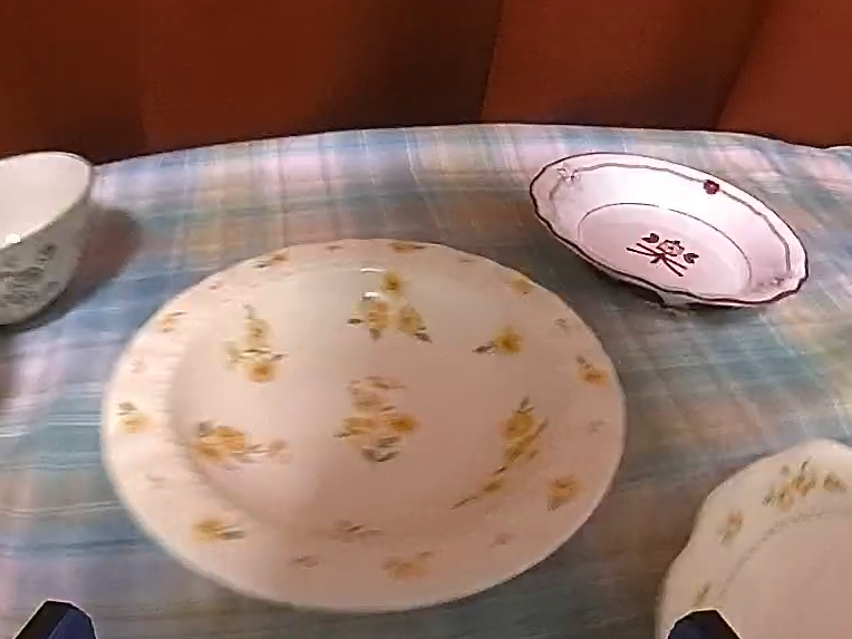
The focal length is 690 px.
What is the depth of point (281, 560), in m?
0.210
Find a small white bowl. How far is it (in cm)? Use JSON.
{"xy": [12, 258], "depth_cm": 28.7}
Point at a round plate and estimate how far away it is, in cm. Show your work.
Location: (341, 424)
Opposite edges: (103, 424), (622, 424)
Size in the image = 622 - 103 = 519 px
Actual size ≈ 20.0 cm
Depth = focal length · actual size / size in the image = 690 · 20.0 / 519 = 26.6 cm
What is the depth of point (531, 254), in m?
0.396
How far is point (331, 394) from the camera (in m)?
0.301
